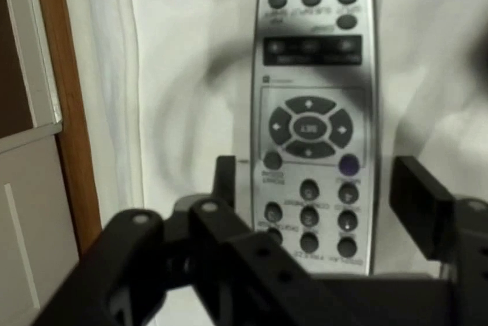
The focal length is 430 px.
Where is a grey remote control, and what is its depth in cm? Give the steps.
Pixel: (314, 88)
Edges: (253, 97), (377, 99)
Size in pixels = √((377 - 253)² + (99 - 97)²) = 124 px
Actual size ≈ 4.5 cm
Distance = focal length × actual size / size in pixels = 430 × 4.5 / 124 = 15.6 cm
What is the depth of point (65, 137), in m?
1.714
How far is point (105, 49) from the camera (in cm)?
22.1
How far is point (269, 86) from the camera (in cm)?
15.8
